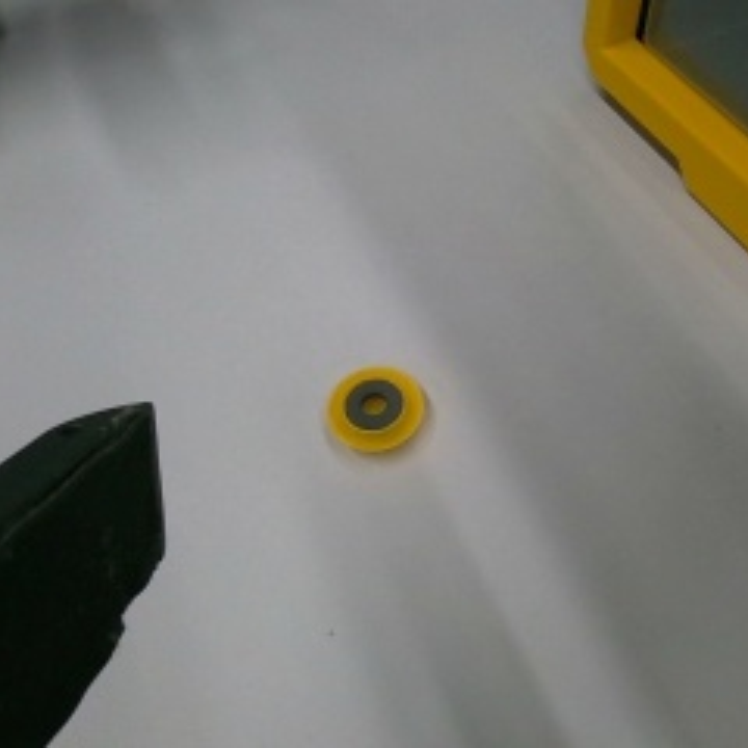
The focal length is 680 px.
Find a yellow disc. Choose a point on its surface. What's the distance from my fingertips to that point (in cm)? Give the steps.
Where the fingertips would meet: at (476, 413), depth ≈ 11.2 cm
Yellow disc: at (375, 406), depth ≈ 21.3 cm
Forward = object depth − fingertip depth = 21.3 − 11.2 = 10.1 cm
Right of the fingertips ≈ -2.4 cm
Down from the fingertips ≈ 0.4 cm
Distance = √(forward² + right² + down²) = √(10.1² + (-2.4)² + 0.4²) = 10.4 cm
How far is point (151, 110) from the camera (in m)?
0.31
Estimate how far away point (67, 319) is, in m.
0.24
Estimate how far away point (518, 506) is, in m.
0.19
